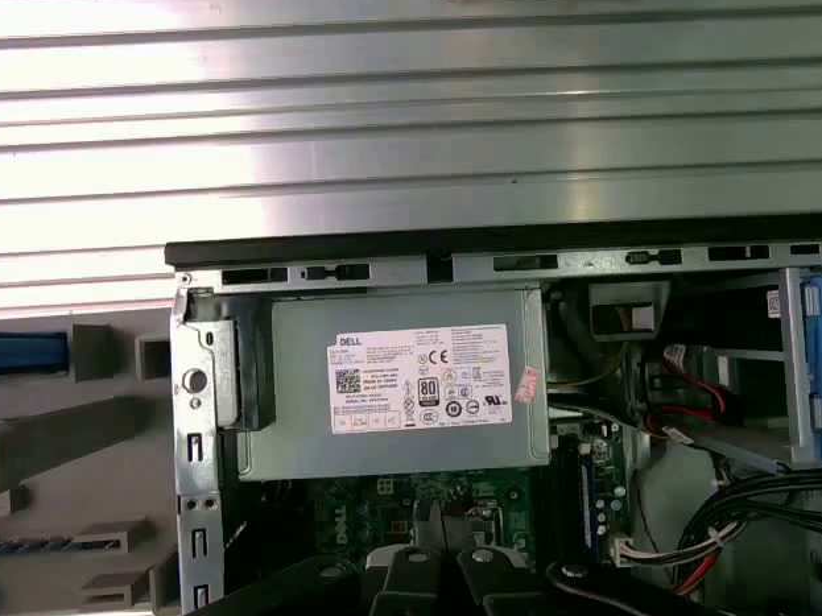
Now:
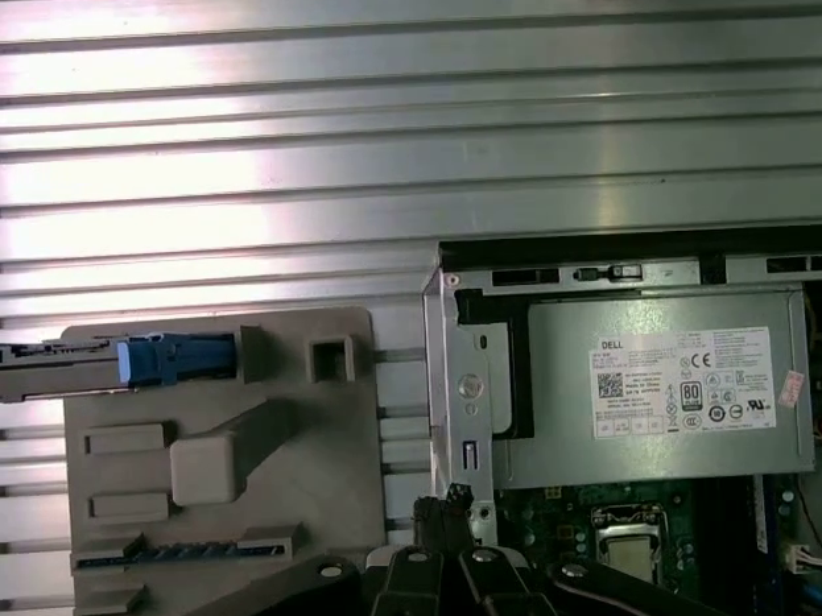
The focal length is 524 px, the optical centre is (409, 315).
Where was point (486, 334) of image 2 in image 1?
[212, 331]
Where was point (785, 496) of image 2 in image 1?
[617, 491]
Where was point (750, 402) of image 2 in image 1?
[486, 398]
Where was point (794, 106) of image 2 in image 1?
[639, 109]
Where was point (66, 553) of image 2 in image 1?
out of view
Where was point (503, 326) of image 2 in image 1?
[229, 323]
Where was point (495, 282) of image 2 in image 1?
[224, 281]
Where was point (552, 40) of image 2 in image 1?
[400, 43]
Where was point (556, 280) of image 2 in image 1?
[284, 278]
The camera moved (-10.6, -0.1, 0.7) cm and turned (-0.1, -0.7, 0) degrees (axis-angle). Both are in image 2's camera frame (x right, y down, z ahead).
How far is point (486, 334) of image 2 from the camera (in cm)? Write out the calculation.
In image 1: (212, 331)
Lens distortion: small
Without the rotation = (212, 331) rotated by (0.1, 0.7, 0) degrees = (219, 330)
Shift in x = 219 − 486 = -267 px
Pixels from centre = 219 − 409 = -190 px
Depth = (focal length × move right − pixels from centre × move ahead) / shift = (524 × (-10.6) − (-190) × 0.7) / (-267) = (-5554.4 − (-133)) / (-267) = -5421.4 / (-267) = 20.3 cm
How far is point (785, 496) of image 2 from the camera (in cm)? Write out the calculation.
In image 1: (617, 491)
Lens distortion: small
Without the rotation = (617, 491) rotated by (0.1, 0.7, 0) degrees = (624, 491)
Shift in x = 624 − 785 = -161 px
Pixels from centre = 624 − 409 = 215 px
Depth = (focal length × move right − pixels from centre × move ahead) / shift = (524 × (-10.6) − 215 × 0.7) / (-161) = (-5554.4 − 150.5) / (-161) = -5704.9 / (-161) = 35.4 cm
